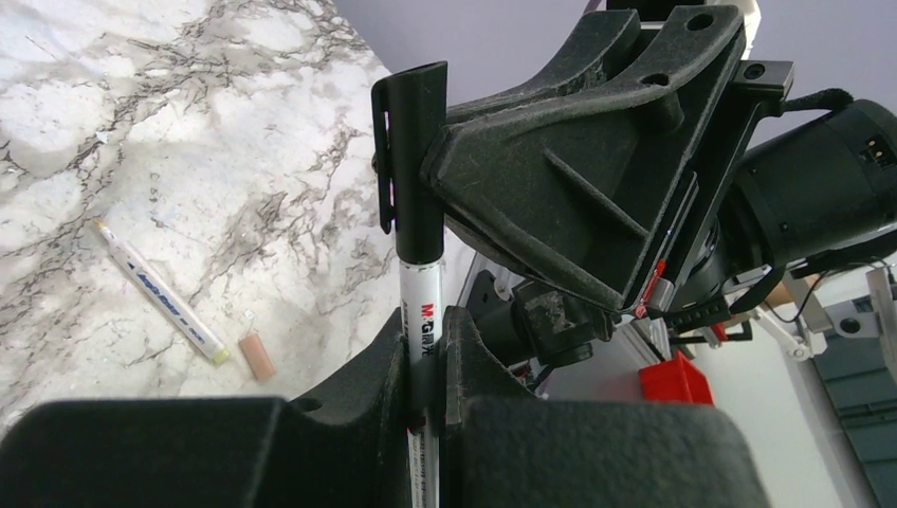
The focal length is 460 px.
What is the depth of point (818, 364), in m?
2.108
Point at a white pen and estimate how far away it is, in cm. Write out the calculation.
Pixel: (144, 275)
Edges: (95, 223), (224, 360)
Span in the image = √((224 − 95)² + (360 − 223)²) = 188 px
Actual span ≈ 11.2 cm
Distance = focal length × actual span / span in the image = 460 × 11.2 / 188 = 27.4 cm
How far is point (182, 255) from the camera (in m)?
0.306
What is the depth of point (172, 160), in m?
0.328
